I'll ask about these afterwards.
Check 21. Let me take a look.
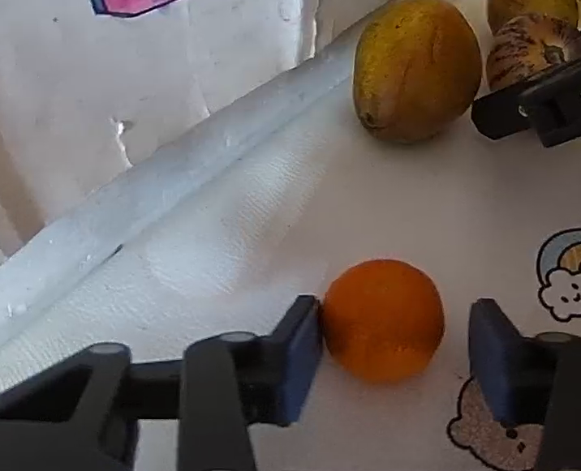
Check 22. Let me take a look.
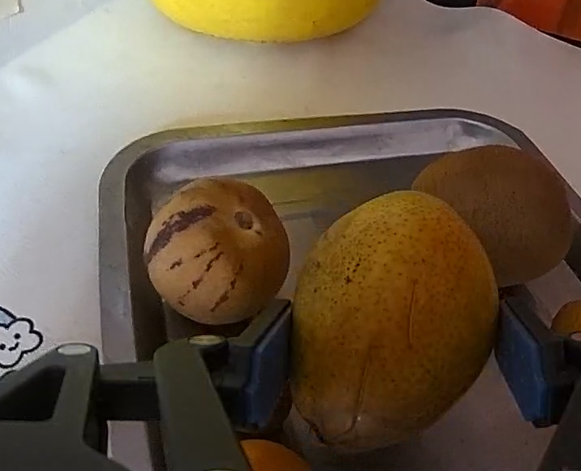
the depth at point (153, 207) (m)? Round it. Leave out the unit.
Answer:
0.25
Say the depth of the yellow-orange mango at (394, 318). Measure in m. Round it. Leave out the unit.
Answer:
0.13
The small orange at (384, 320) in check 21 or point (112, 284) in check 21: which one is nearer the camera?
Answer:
small orange at (384, 320) in check 21
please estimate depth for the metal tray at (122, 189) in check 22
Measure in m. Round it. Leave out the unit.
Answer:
0.24
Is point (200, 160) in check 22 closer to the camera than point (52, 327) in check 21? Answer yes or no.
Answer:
No.
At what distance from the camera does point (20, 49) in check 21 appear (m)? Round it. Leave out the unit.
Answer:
0.13
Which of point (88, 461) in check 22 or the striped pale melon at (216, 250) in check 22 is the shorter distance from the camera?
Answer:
point (88, 461) in check 22
